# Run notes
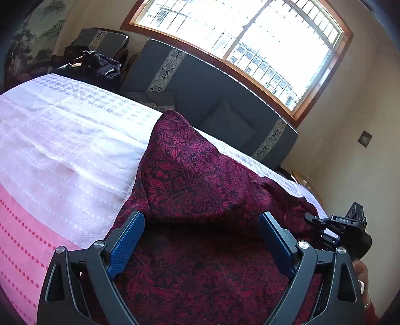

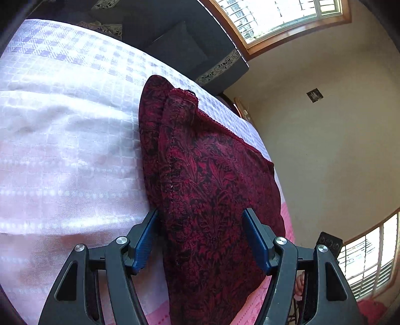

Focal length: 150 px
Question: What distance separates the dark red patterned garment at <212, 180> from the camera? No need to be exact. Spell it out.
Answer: One hundred thirty-one millimetres.

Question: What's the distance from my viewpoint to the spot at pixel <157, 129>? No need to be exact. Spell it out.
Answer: One hundred twenty-one millimetres.

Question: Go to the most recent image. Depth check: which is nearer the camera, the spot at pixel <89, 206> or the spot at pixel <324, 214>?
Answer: The spot at pixel <89, 206>.

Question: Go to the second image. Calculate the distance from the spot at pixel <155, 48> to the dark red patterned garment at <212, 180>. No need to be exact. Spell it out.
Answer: Nine hundred sixty-five millimetres.

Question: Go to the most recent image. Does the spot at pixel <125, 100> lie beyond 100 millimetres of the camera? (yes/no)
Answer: Yes.

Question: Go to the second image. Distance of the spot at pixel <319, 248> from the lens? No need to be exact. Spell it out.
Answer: Sixty-one millimetres.

